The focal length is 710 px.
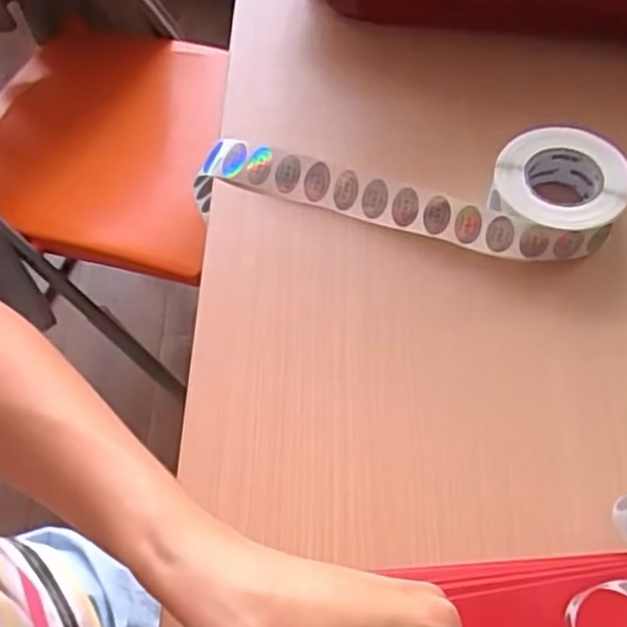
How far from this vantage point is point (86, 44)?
1.075 m

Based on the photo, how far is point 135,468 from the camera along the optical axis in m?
0.259

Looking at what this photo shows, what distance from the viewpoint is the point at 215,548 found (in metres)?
0.234

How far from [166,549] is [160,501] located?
2.2 centimetres

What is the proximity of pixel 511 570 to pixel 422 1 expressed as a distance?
0.384 meters

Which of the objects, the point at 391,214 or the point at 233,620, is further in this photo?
the point at 391,214

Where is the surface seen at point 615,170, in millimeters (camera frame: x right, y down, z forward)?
(168, -79, 398)

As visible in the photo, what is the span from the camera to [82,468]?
261 mm

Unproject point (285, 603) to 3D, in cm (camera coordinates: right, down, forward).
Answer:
(-0.9, 9.1, 21.4)

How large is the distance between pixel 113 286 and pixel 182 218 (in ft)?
1.529

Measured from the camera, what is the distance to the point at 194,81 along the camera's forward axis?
0.926 meters

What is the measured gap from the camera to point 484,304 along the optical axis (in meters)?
0.407

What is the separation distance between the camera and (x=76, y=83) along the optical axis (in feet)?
3.464

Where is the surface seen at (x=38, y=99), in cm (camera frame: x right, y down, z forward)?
(-39.2, -30.3, 105.4)

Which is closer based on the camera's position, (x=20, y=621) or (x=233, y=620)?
(x=233, y=620)

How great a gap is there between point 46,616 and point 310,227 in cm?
29.6

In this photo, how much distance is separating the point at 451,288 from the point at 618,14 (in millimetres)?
227

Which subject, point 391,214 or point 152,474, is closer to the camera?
point 152,474

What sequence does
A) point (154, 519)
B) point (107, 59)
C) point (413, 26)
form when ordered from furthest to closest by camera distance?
point (107, 59)
point (413, 26)
point (154, 519)

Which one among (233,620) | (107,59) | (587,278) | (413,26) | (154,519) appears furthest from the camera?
(107,59)

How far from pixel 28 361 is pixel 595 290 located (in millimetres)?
291

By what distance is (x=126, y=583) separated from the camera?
0.464m

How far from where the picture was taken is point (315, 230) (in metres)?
0.437
